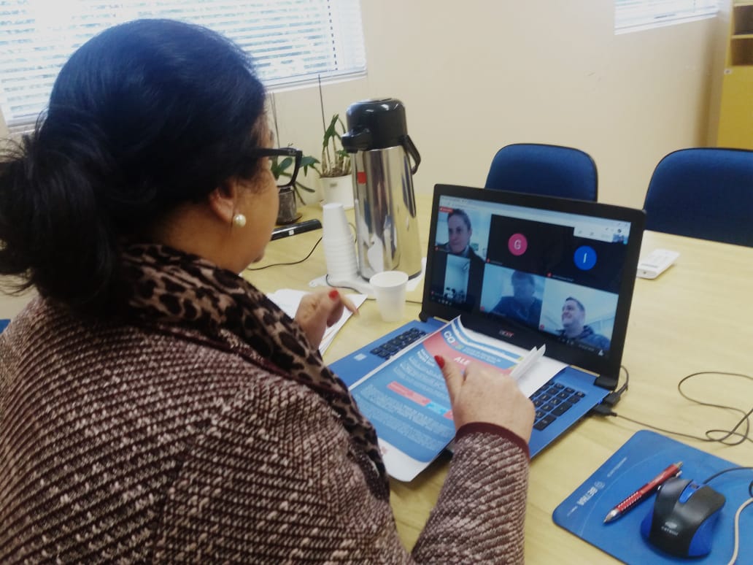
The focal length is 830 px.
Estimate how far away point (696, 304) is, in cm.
152.8
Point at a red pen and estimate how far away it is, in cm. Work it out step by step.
Position in the image: (643, 491)
Edge pixels: (604, 521), (681, 463)
Size in the image = √((681 - 604)² + (521 - 463)²) = 96 px
Real size ≈ 12.2 cm
Depth = focal length · real size / size in the image = 830 · 12.2 / 96 = 105.5 cm
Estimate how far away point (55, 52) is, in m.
2.110
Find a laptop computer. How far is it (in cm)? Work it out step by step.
Position in the image: (527, 290)
Edge pixels: (425, 279), (629, 302)
Size in the image = √((629 - 425)² + (302 - 279)²) = 205 px
Real size ≈ 32.5 cm
Depth = focal length · real size / size in the image = 830 · 32.5 / 205 = 131.6 cm
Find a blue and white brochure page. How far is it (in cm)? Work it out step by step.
Position in the image: (426, 395)
Edge pixels: (376, 431), (508, 344)
Size in the image = √((508 - 376)² + (431 - 344)²) = 158 px
Real size ≈ 24.3 cm
Depth = focal length · real size / size in the image = 830 · 24.3 / 158 = 127.7 cm
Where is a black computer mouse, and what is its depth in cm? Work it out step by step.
Position in the image: (683, 518)
Edge pixels: (659, 548), (708, 487)
Size in the image = √((708 - 659)² + (548 - 487)²) = 78 px
Real size ≈ 9.3 cm
Depth = focal length · real size / size in the image = 830 · 9.3 / 78 = 99.0 cm
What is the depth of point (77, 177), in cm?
83.7
